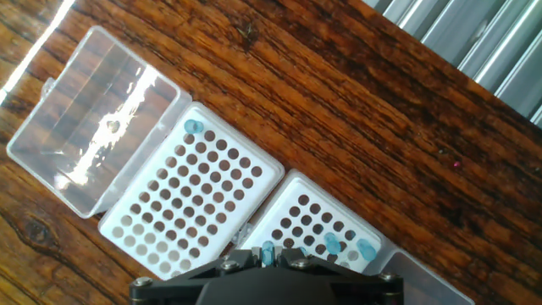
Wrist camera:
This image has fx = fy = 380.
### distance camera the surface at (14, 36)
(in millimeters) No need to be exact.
322

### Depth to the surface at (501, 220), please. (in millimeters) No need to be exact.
332

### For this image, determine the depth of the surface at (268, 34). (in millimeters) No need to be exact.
322

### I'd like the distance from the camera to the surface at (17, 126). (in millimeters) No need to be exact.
327

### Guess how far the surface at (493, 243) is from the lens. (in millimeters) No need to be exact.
333

